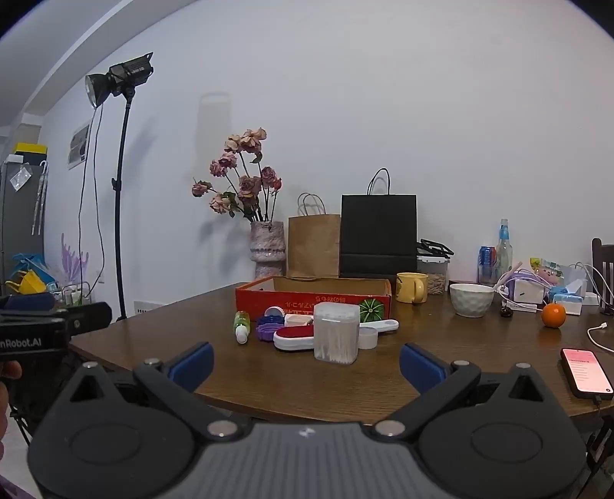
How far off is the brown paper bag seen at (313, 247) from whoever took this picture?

Roughly 101.8 cm

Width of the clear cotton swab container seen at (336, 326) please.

Roughly 6.6 cm

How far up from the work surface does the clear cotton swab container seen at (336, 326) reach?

Roughly 8.0 cm

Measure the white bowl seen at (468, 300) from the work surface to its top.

Roughly 6.7 cm

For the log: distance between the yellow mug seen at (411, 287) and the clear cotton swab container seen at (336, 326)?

Roughly 44.0 cm

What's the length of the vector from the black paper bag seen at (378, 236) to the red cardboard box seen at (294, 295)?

Roughly 44.7 cm

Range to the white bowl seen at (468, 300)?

Roughly 58.9 cm

